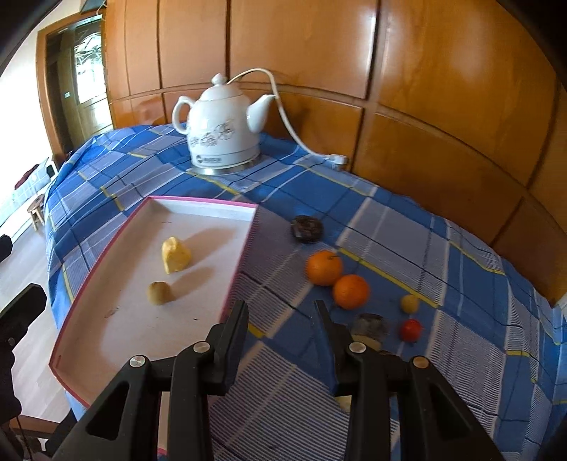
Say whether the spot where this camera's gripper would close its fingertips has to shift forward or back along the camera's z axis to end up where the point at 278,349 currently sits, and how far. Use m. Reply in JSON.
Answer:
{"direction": "forward", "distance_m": 0.068}

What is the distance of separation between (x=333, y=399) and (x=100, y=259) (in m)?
0.317

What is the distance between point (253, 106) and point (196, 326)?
36.9 centimetres

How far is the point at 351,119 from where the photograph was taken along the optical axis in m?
0.380

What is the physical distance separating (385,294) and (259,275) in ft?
0.519

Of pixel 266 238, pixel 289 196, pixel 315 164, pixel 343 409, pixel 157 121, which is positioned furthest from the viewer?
pixel 157 121

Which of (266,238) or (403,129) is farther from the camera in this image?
(403,129)

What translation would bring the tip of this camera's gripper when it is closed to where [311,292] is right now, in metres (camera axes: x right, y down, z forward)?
(0.036, 0.015, 0.115)

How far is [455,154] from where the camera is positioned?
286 mm

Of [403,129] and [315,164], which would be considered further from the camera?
[315,164]

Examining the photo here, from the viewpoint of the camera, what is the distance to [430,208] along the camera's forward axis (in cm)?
38.8

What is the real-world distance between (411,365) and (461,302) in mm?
281

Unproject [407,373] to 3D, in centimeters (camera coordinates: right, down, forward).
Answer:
(4.9, 4.7, 6.2)

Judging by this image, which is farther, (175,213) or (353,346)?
(175,213)

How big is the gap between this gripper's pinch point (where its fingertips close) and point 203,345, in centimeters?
6.1

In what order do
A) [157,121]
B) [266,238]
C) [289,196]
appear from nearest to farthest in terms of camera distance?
[266,238] → [289,196] → [157,121]

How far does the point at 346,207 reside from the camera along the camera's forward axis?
351 mm

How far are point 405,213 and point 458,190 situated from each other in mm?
146

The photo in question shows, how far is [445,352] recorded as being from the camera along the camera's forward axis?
0.617 feet

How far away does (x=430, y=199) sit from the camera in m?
0.378

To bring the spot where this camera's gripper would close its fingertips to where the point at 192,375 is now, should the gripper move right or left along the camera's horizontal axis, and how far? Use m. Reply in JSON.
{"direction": "left", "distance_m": 0.030}

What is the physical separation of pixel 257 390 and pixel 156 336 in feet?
0.380

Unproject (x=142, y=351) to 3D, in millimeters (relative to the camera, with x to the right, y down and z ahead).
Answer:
(-141, 107, 175)

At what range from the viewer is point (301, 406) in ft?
0.521

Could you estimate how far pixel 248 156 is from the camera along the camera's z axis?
0.409 metres

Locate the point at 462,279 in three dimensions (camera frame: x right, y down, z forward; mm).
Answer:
(300, 52, 260)

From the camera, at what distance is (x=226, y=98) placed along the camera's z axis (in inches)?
12.63
